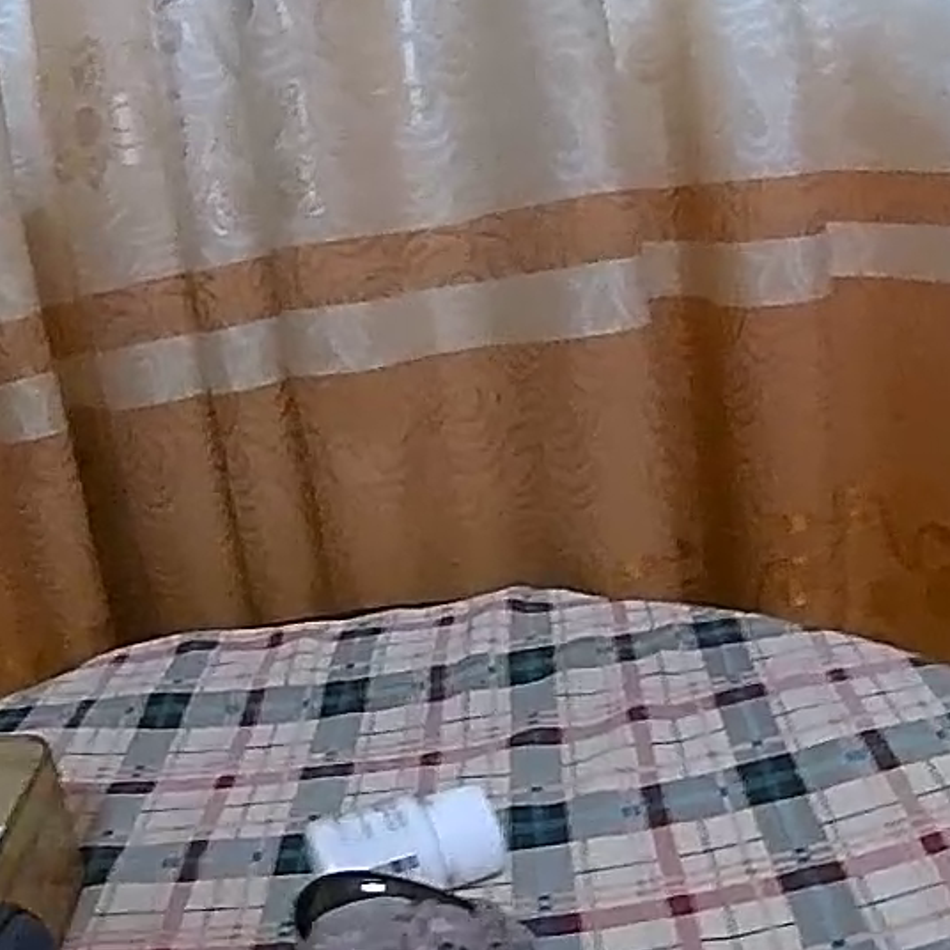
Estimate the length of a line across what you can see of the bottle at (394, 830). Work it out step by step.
True size ≈ 6.0 cm
Edge pixels: (311, 820), (506, 845)
Apparent size = √((506 - 311)² + (845 - 820)²) = 197 px
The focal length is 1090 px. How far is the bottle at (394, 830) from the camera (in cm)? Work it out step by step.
Depth = focal length · true size / apparent size = 1090 · 6.0 / 197 = 33.2 cm
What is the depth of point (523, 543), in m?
0.567
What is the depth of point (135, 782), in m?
0.426
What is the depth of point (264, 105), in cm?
48.7
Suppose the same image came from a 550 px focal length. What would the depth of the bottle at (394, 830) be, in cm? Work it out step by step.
Depth = focal length · true size / apparent size = 550 · 6.0 / 197 = 16.8 cm
